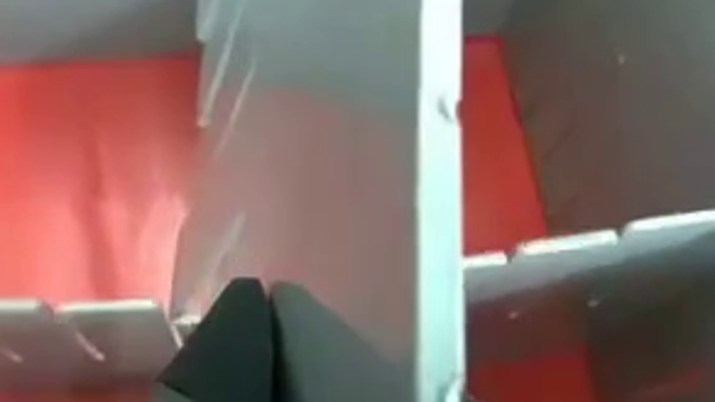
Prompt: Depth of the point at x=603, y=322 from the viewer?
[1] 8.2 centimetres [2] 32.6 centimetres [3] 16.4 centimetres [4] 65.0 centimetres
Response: 2

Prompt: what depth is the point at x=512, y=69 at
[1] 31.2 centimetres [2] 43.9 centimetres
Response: 2

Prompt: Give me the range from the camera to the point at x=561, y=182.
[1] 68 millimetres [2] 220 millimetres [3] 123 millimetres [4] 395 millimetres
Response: 4

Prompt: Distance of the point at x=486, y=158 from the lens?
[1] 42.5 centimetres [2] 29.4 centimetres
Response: 1

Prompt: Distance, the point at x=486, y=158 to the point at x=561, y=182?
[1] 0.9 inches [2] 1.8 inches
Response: 2

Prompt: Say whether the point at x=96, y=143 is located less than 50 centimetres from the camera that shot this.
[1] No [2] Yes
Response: 2

